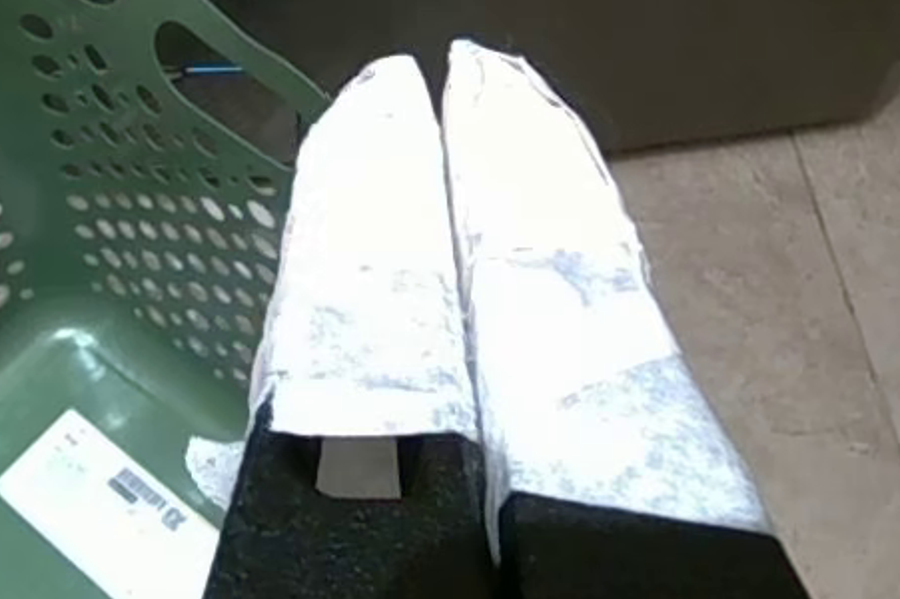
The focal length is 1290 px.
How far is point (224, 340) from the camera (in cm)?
76.2
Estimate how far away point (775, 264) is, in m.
0.876
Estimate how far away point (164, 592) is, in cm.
75.0
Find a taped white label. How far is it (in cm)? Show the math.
Location: (126, 532)
Endpoints: (84, 572), (162, 484)
Size in pixels = sqrt((162 - 84)**2 + (572 - 484)**2) = 118 px
True size ~ 6.8 cm
Distance = focal length * true size / size in pixels = 1290 * 6.8 / 118 = 74.3 cm
